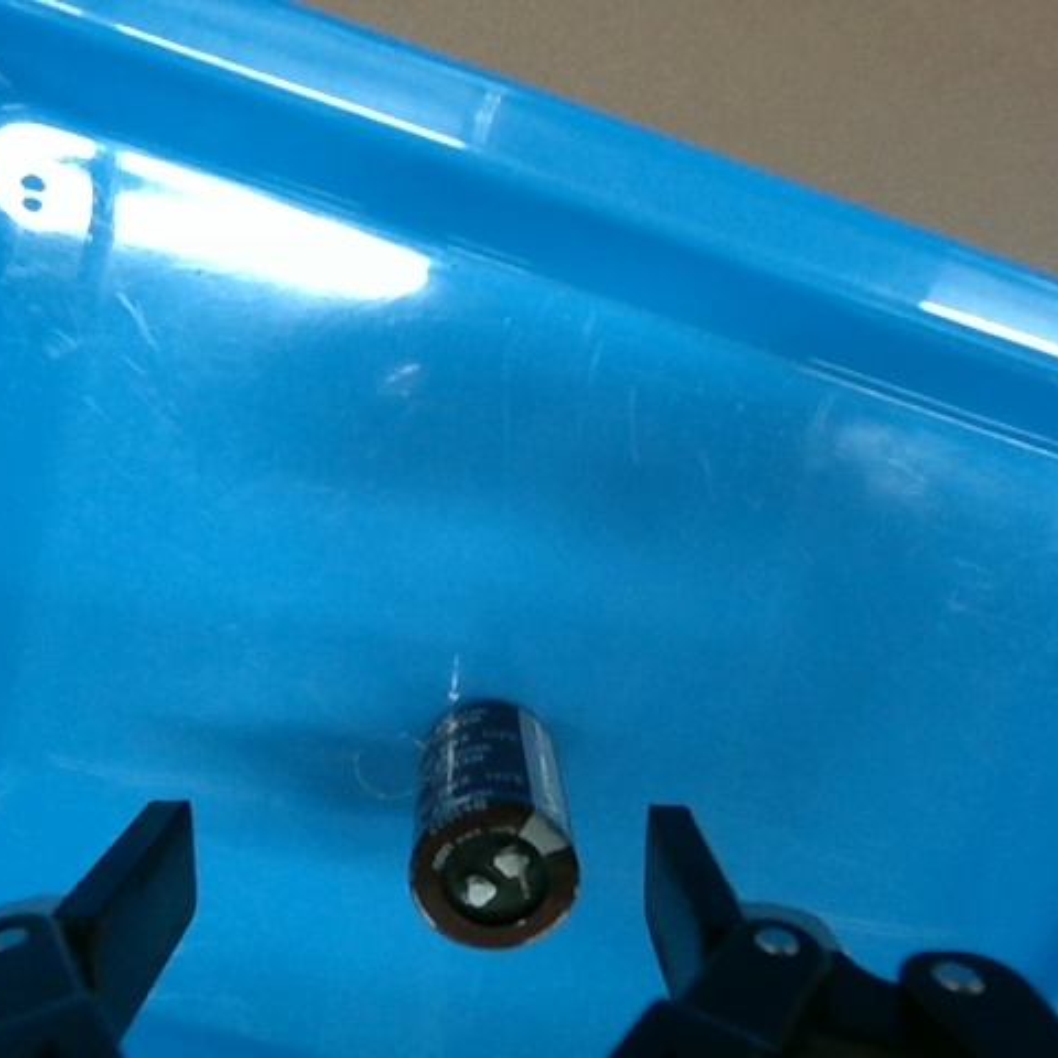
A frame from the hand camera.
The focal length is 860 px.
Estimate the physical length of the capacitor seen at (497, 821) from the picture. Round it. 5 cm
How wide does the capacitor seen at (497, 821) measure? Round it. 3 cm
